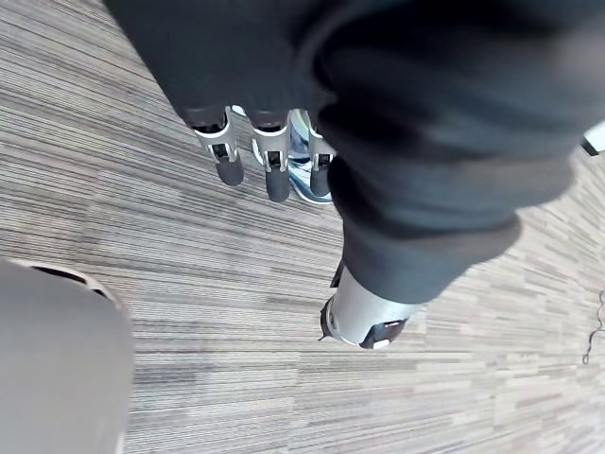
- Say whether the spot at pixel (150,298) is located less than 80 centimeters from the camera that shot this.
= Yes.
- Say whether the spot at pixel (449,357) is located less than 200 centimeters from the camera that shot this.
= Yes.
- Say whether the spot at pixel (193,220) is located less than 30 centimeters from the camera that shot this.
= No.
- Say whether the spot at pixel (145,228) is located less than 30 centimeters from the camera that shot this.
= No.
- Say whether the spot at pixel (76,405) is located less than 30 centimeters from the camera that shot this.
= Yes.
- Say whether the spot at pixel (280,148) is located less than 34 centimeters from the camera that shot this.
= Yes.
